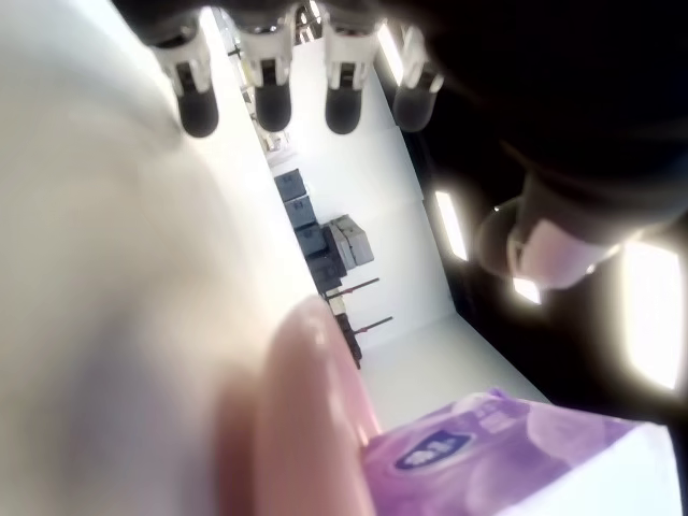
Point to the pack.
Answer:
(516, 452)

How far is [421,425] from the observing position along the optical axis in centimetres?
14.2
